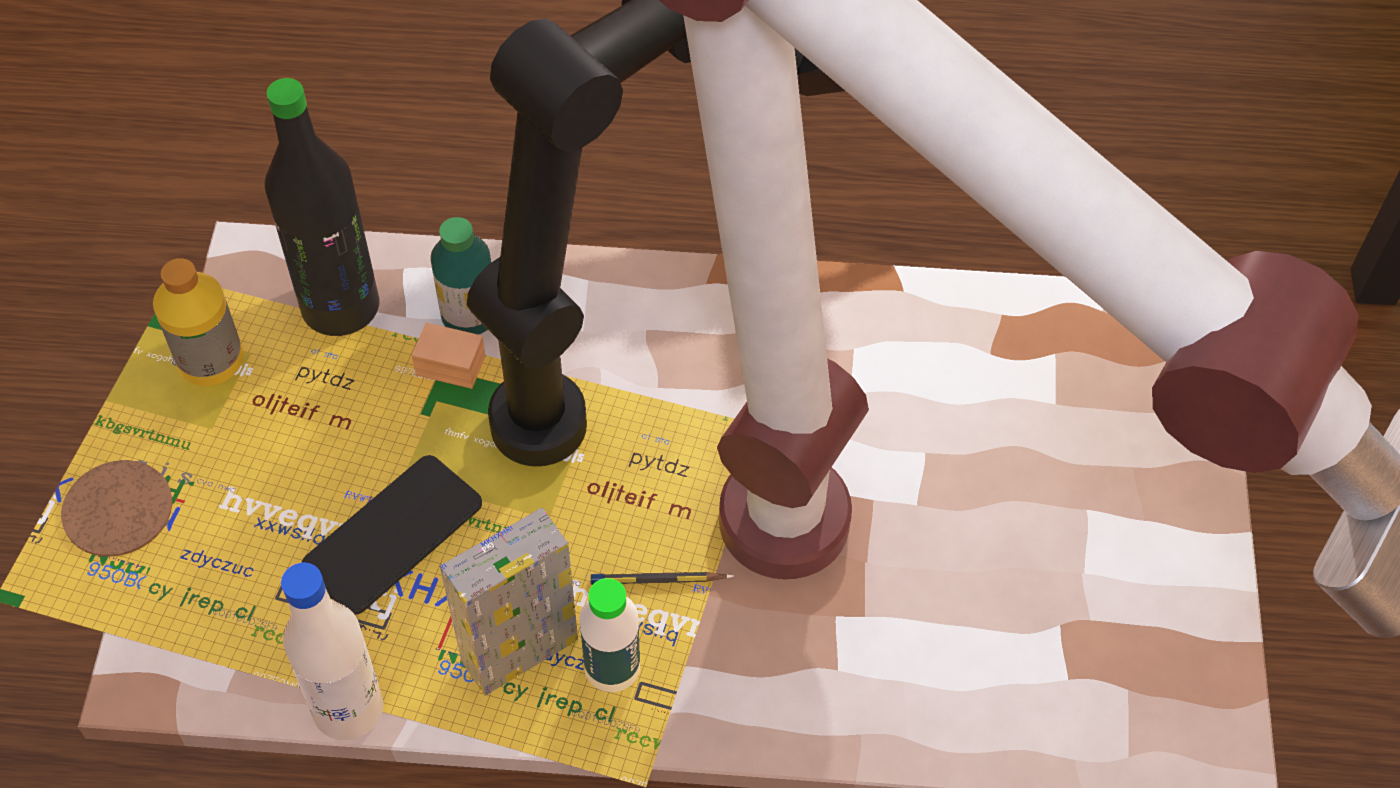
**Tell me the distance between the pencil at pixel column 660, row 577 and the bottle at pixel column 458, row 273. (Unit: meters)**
0.3m

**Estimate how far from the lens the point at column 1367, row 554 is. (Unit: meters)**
1.1m

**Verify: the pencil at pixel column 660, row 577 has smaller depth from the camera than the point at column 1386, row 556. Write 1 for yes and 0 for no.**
0

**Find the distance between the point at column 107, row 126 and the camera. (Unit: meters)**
2.7m

